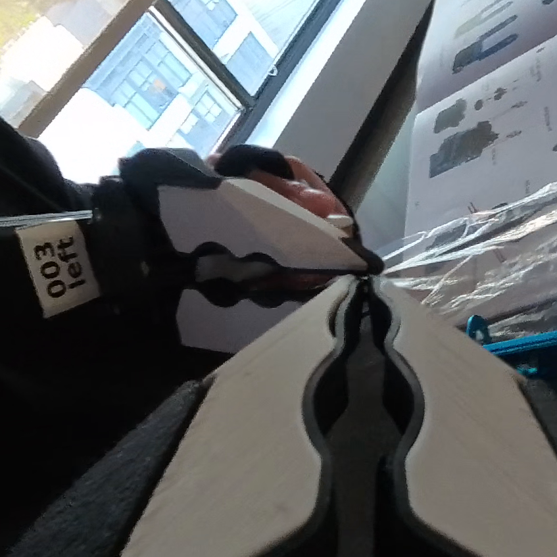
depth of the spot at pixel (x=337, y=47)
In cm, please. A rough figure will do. Approximately 210 cm.
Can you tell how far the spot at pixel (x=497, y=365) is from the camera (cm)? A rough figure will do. Approximately 9 cm.
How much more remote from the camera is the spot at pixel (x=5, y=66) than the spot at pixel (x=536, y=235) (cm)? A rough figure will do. Approximately 148 cm.
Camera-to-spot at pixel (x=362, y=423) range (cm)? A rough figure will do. Approximately 25 cm.
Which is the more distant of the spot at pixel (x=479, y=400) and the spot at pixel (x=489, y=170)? The spot at pixel (x=489, y=170).
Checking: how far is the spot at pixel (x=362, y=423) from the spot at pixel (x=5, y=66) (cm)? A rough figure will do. Approximately 178 cm.
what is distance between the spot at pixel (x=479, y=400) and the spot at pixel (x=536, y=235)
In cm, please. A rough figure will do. Approximately 19 cm.
